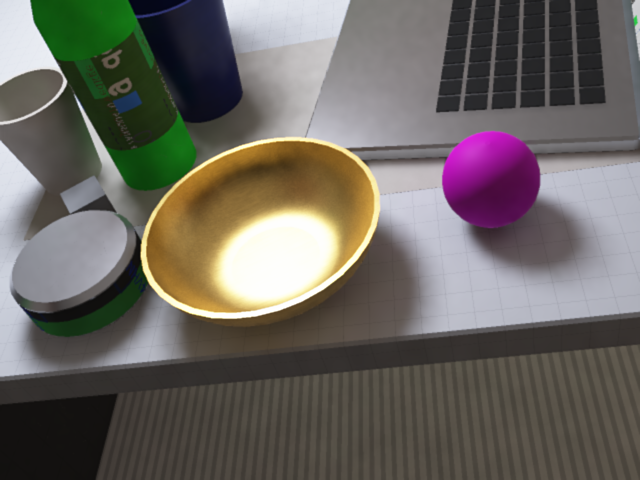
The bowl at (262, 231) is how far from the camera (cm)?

47.7 centimeters

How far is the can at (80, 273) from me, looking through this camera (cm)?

44.4 centimeters

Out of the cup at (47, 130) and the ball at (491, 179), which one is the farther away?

the cup

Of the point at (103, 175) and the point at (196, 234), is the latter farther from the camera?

no

